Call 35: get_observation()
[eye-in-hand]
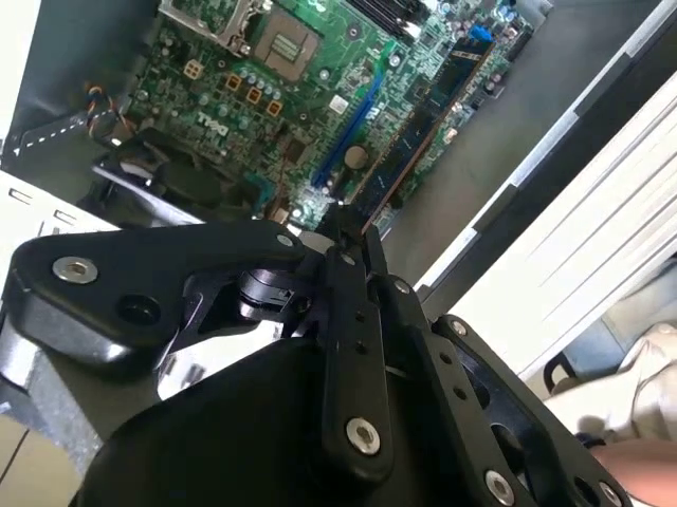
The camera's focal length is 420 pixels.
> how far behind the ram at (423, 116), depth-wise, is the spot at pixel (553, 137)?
66 mm.
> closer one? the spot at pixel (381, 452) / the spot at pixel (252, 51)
The spot at pixel (381, 452).
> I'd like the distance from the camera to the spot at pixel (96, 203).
231 mm.
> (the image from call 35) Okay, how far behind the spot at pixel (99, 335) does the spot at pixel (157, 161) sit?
209 mm.
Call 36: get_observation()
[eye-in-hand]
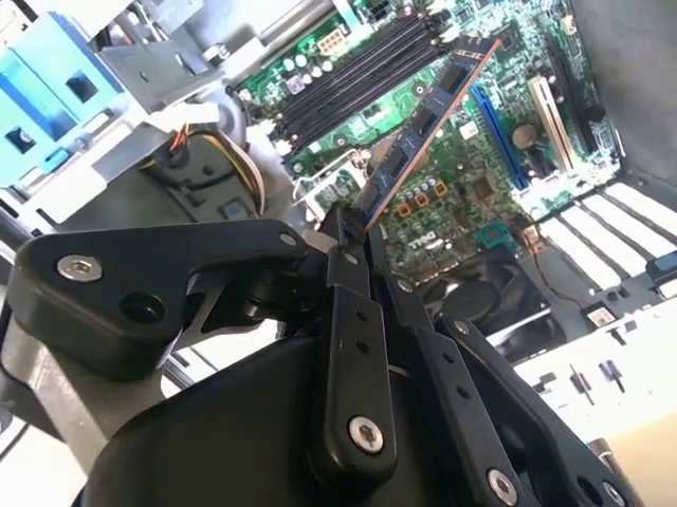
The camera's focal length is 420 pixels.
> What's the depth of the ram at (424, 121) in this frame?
148 mm.
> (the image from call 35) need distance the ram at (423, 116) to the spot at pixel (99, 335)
125 mm.
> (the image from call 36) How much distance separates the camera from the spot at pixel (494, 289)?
308 mm.
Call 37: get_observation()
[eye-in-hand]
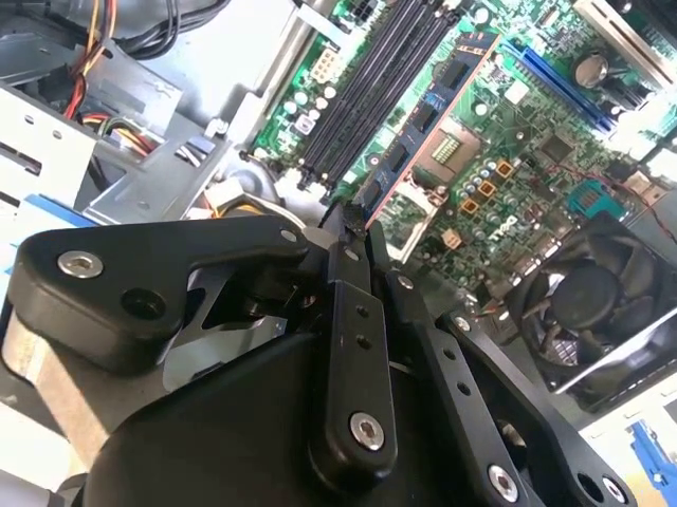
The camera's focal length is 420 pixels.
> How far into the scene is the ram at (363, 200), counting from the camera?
167 mm.
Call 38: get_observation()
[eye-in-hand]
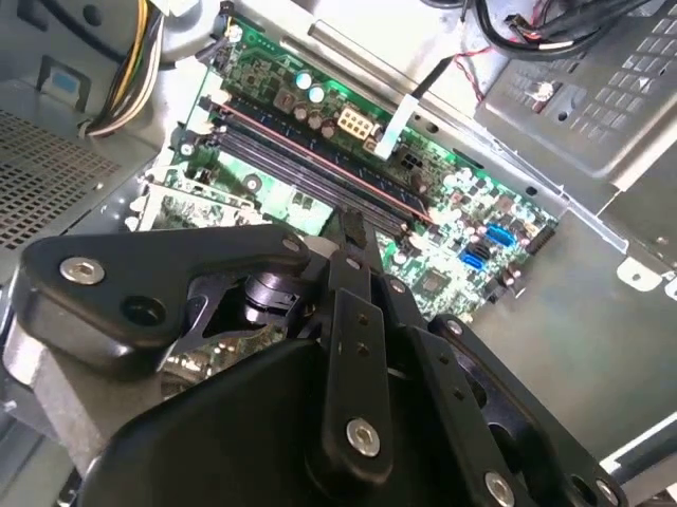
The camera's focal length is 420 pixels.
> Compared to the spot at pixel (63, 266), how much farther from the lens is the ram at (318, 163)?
160 mm.
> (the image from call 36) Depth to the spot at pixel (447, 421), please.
73 mm.
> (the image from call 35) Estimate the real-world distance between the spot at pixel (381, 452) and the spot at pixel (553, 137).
206 mm.
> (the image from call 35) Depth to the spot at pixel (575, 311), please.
487 mm.
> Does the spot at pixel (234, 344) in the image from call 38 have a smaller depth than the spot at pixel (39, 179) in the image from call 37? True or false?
False.
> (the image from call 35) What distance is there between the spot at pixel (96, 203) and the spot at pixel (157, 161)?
54 mm.
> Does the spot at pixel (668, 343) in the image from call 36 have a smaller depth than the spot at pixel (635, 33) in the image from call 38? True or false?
False.
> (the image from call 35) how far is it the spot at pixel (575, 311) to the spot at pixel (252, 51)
444 mm.
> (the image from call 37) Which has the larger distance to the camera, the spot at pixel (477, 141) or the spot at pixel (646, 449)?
The spot at pixel (646, 449).
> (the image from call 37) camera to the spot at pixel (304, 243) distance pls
116 mm.
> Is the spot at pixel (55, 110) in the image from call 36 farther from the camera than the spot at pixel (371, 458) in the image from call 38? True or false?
True.
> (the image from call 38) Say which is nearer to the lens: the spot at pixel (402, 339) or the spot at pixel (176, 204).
The spot at pixel (402, 339).
